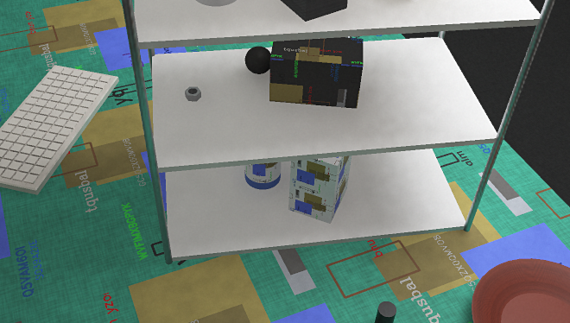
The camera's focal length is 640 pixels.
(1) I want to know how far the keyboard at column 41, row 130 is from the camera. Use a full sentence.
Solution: The image puts the keyboard at column 41, row 130 at a depth of 108.2cm.
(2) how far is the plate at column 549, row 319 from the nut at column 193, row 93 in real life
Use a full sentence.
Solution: The nut at column 193, row 93 and the plate at column 549, row 319 sit about 58.0cm from each other.
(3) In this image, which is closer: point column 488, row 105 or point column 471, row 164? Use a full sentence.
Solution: Looking at point column 488, row 105 and point column 471, row 164, the camera sits closer to point column 471, row 164.
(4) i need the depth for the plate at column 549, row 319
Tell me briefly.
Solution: The depth of the plate at column 549, row 319 is 86.2cm.
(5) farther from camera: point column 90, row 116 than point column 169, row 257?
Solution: yes
